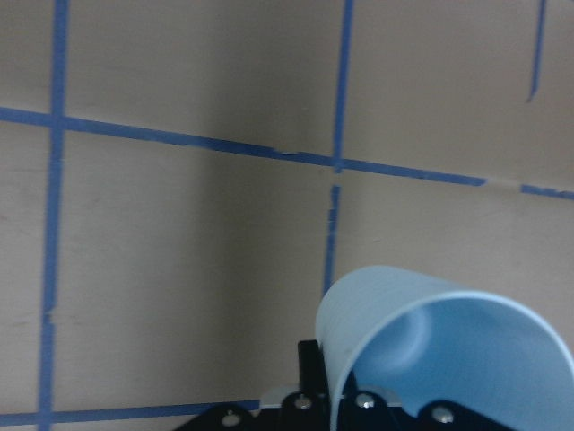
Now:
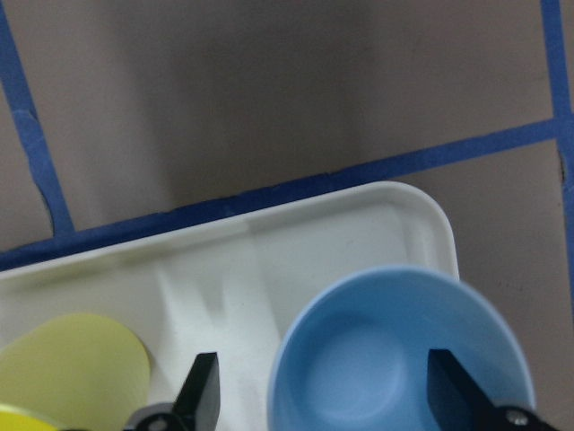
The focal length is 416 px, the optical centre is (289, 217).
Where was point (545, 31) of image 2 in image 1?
[51, 59]
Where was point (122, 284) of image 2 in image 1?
out of view
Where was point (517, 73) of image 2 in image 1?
[24, 76]
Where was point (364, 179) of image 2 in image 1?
out of view
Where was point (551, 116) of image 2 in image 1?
[44, 111]
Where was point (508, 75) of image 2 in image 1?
[17, 75]
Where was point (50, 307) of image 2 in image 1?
out of view
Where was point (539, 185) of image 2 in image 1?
[24, 152]
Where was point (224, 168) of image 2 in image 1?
out of view
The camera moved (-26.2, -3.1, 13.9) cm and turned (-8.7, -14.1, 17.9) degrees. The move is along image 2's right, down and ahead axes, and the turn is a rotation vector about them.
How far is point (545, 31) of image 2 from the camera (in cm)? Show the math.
In image 1: (51, 59)
Lens distortion: small
With the camera's turn undone = (51, 59) rotated by (8.7, 14.1, -17.9) degrees = (120, 69)
Parallax in x = 120 - 545 = -425 px
Pixels from centre = 120 - 289 = -169 px
Depth = (focal length · move right - pixels from centre · move ahead) / parallax = (416 · (-26.2) - (-169) · 13.9) / (-425) = (-10899.2 - (-2349.1)) / (-425) = -8550.1 / (-425) = 20.1 cm
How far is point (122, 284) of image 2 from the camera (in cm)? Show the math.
In image 1: out of view, so can't triangulate
Depth ≈ 18.8 cm
